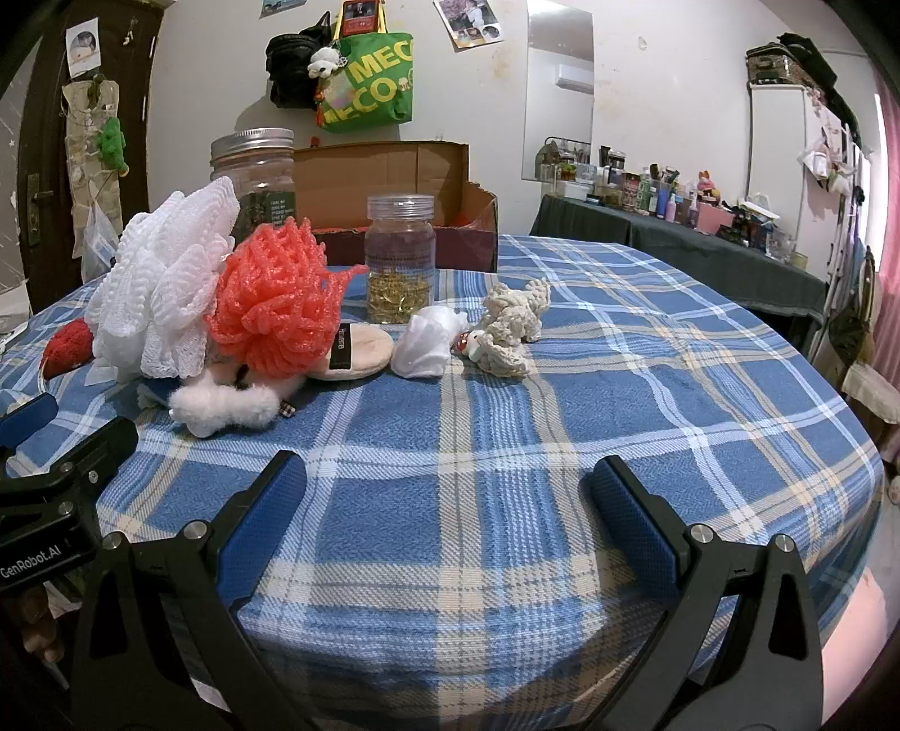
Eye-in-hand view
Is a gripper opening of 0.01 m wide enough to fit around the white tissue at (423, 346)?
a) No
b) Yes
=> a)
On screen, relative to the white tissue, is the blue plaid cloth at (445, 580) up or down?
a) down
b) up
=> a)
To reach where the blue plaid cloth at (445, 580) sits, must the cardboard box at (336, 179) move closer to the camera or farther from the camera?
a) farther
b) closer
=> b)
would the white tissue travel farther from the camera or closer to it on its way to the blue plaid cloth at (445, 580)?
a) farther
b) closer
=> b)
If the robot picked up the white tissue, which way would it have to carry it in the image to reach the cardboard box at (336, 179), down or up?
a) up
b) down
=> a)
